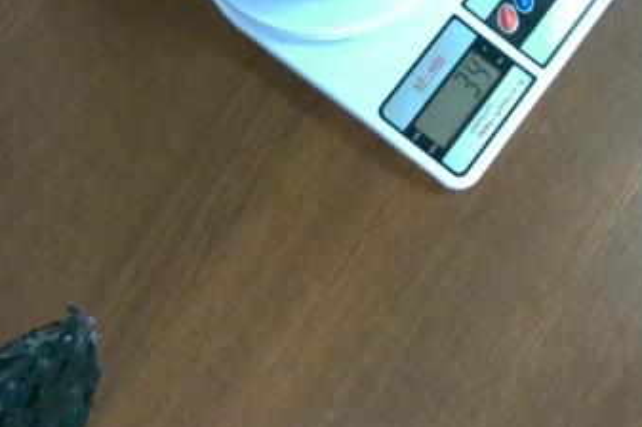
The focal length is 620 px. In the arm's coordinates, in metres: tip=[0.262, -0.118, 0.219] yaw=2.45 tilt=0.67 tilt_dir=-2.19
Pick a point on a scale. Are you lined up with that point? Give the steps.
Scale: pixel (435, 46)
Going straight down, the gripper lands at: (415, 303)
Offset right in the picture ≈ 0.010 m
Offset up in the picture ≈ 0.131 m
Picture right, in the arm's axes = (cos(yaw), sin(yaw)) = (cos(2.45), sin(2.45)) = (-0.770, 0.638)
Picture up, in the arm's axes = (-sin(yaw), cos(yaw)) = (-0.638, -0.770)
Move = offset right × picture right + offset up × picture up = 0.010 × (-0.770, 0.638) + 0.131 × (-0.638, -0.770) = (-0.091, -0.094) m
New position = tip + move = (0.262, -0.118) + (-0.091, -0.094) = (0.171, -0.212) m
Length of the move = √((-0.091)² + (-0.094)²) = 0.131 m
Lined up (within 0.02 m)? 0.131 ≥ 0.02, so no
